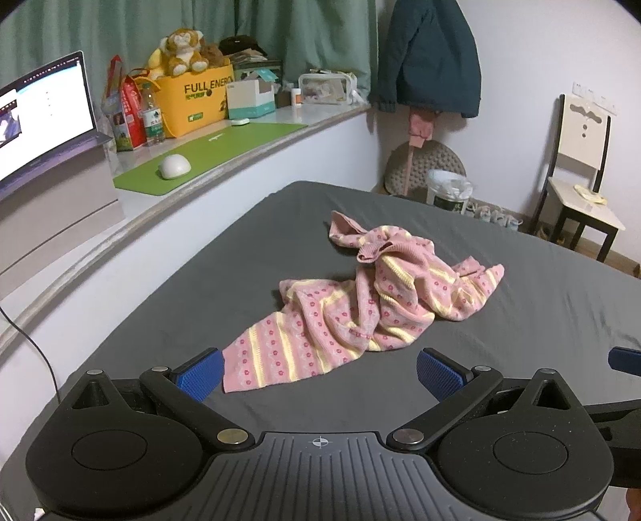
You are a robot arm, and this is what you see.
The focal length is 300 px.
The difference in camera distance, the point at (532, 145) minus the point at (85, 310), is 0.90 m.
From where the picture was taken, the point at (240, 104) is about 0.96 m away.
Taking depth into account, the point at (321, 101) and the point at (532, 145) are 1.25 m apart.
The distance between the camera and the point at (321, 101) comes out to 1.21 m.
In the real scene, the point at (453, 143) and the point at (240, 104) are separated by 1.26 m, point to point.
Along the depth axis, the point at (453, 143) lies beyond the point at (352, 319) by 1.12 m.
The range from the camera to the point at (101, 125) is 0.70 m.
